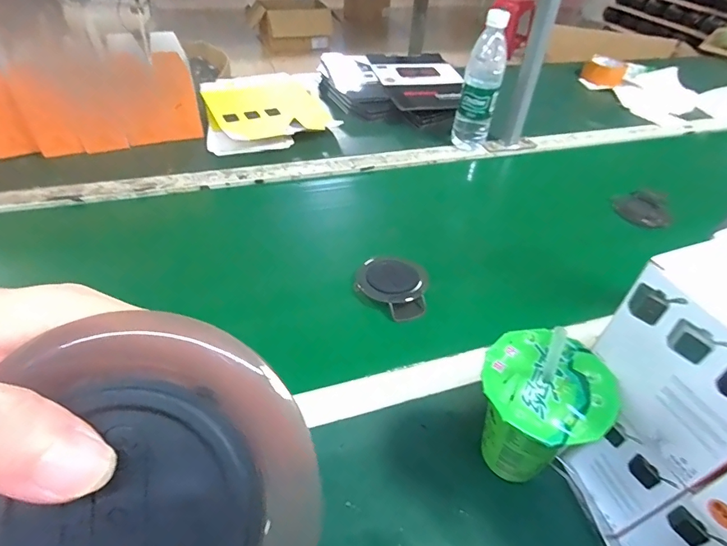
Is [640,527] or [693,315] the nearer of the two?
[693,315]

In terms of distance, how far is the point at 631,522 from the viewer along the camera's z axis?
31.7cm

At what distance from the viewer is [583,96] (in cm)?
99.5

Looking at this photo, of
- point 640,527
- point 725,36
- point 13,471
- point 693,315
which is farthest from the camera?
point 725,36

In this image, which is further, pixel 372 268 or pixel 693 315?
pixel 372 268

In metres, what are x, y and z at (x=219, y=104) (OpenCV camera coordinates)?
(-0.258, -0.303, 0.761)

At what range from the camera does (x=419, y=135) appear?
0.821 m

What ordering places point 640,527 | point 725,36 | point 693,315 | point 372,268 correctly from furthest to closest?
point 725,36 → point 372,268 → point 640,527 → point 693,315

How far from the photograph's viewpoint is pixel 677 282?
24.4 centimetres

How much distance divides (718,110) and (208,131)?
1095mm

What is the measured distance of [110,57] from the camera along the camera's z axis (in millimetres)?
629

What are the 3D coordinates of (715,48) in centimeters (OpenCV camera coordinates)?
(112.2, -71.4, 134.9)

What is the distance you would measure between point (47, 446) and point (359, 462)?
1.035ft

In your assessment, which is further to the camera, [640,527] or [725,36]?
[725,36]

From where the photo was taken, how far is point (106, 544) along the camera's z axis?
0.098 m

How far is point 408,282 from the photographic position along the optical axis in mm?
521

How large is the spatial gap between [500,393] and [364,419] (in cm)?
15.0

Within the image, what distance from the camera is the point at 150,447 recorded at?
0.327 ft

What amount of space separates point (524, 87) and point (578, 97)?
1.171 ft

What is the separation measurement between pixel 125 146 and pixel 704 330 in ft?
2.565

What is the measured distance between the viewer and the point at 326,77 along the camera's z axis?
35.06 inches

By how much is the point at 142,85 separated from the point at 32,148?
0.200 meters

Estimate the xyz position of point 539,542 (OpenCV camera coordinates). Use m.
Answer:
(0.143, 0.218, 0.343)
